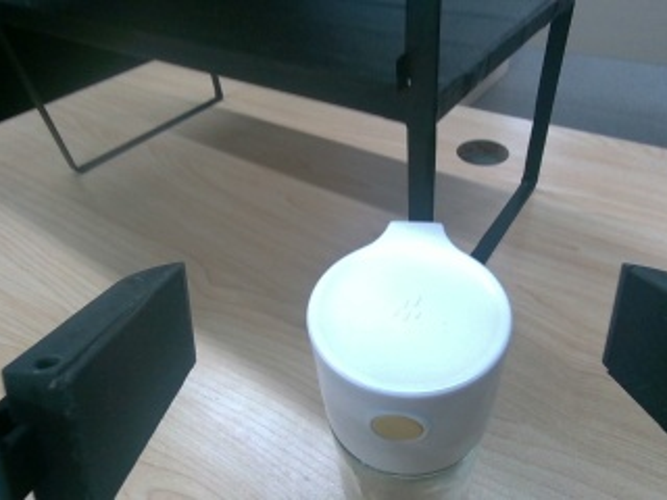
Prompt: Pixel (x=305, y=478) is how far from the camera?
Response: ~27.2 centimeters

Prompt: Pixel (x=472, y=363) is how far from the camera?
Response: ~15.4 centimeters

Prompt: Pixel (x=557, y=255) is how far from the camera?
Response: ~38.2 centimeters

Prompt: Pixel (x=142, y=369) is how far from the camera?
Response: ~7.6 centimeters

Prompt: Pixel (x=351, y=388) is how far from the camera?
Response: ~15.9 centimeters

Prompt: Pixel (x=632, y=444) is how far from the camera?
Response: ~26.2 centimeters

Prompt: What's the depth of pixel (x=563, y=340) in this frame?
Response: ~32.0 centimeters

